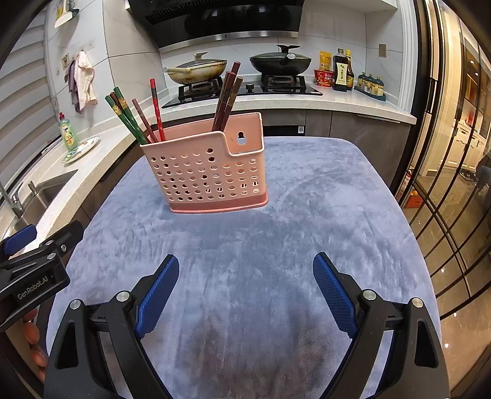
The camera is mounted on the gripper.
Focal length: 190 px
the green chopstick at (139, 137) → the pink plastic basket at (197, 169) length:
10.6 cm
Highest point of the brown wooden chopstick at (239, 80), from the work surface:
20.8 cm
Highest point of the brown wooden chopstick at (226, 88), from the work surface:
21.6 cm
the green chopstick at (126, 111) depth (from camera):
20.9 cm
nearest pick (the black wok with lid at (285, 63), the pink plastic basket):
The pink plastic basket
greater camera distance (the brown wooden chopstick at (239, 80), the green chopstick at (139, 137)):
The green chopstick
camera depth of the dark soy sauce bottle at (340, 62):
72.6 cm
